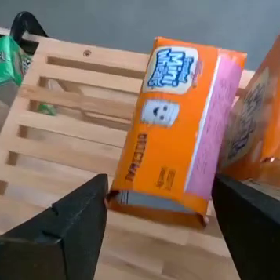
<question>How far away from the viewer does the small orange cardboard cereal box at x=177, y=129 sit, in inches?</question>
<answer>3.8 in</answer>
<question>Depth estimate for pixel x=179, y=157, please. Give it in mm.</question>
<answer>92 mm</answer>
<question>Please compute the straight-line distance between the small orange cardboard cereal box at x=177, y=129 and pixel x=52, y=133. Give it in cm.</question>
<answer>17.3 cm</answer>
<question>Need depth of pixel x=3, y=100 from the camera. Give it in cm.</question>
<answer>35.8 cm</answer>
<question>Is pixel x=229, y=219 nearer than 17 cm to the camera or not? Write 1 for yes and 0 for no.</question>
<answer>1</answer>
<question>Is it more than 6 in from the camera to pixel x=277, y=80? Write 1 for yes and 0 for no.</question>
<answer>0</answer>
